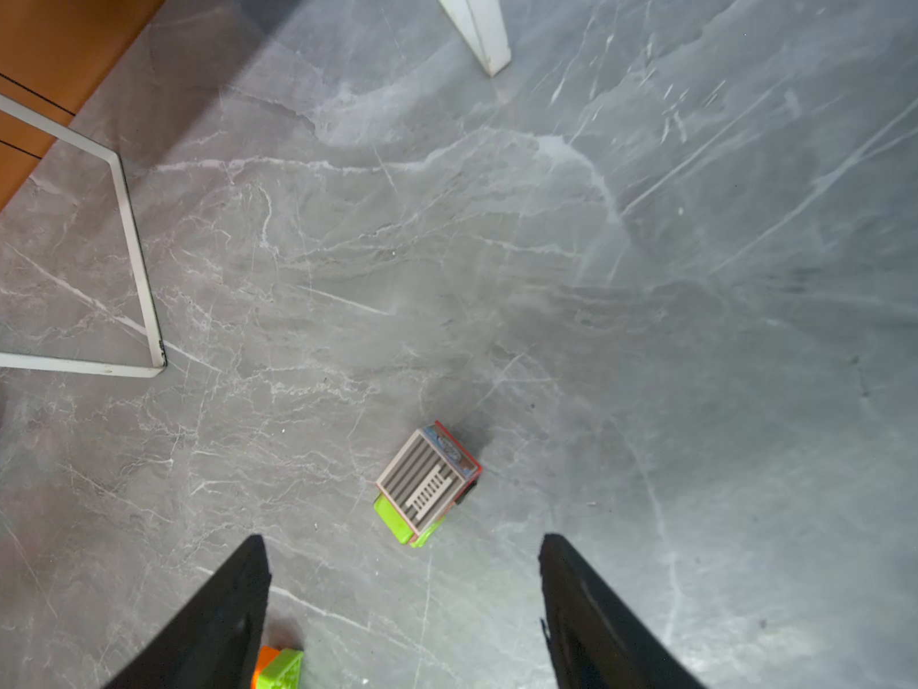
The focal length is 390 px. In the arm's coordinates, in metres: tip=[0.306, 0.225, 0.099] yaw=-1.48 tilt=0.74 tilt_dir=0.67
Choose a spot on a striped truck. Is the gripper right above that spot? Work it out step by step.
Striped truck: at (425, 483)
Spot straight below the gripper: (494, 484)
Error right in the image ≈ -0.019 m
Error up in the image ≈ 0.006 m
Image right, in the arm's axes = (cos(yaw), sin(yaw)) = (cos(-1.48), sin(-1.48)) = (0.091, -0.996)
Image up, in the arm's axes = (-sin(yaw), cos(yaw)) = (0.996, 0.091)
Move = error right × image right + error up × image up = -0.019 × (0.091, -0.996) + 0.006 × (0.996, 0.091) = (0.004, 0.019) m
Goal = tip + move = (0.306, 0.225) + (0.004, 0.019) = (0.310, 0.244) m
Distance to move = √(0.004² + 0.019²) = 0.019 m
Lined up (within 0.02 m)? 0.019 < 0.02, so yes
